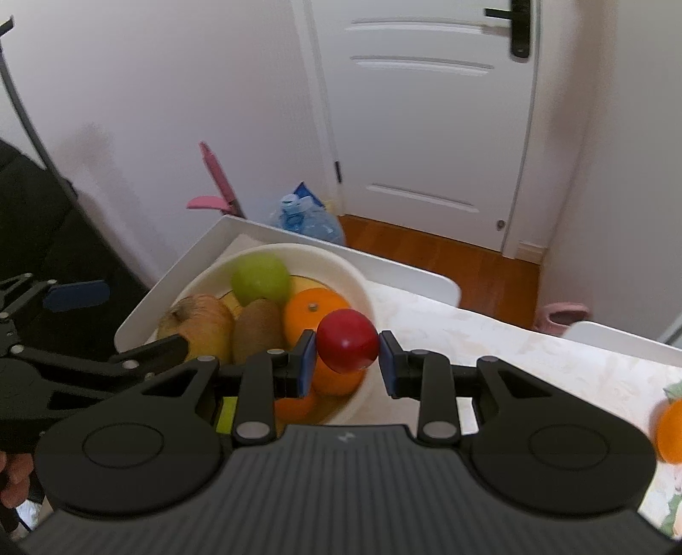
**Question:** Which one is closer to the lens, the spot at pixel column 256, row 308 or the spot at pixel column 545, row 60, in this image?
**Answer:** the spot at pixel column 256, row 308

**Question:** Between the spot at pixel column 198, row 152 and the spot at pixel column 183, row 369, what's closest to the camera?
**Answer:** the spot at pixel column 183, row 369

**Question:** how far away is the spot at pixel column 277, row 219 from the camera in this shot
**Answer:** roughly 40.1 inches

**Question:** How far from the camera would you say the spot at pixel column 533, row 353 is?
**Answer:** roughly 8.9 inches

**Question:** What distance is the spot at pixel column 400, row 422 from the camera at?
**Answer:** roughly 8.3 inches

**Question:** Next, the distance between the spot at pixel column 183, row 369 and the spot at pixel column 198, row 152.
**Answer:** roughly 33.7 inches

